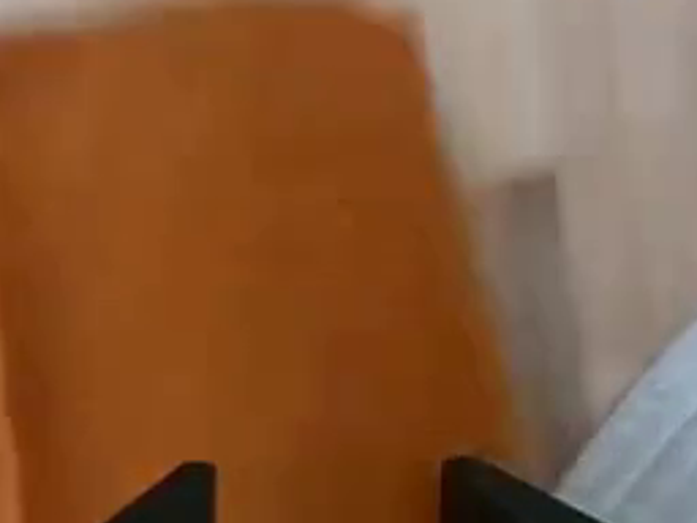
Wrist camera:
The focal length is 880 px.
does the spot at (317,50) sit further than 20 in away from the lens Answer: nope
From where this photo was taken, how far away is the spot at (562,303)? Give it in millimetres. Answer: Roughly 137 mm from the viewpoint.
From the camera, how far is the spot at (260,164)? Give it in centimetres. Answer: I'd say 15.3 cm.
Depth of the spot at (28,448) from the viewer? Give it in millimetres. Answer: Somewhere near 155 mm.
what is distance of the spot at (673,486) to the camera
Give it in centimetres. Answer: It's about 12.6 cm away.
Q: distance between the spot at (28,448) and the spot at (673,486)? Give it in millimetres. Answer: 108 mm or so.
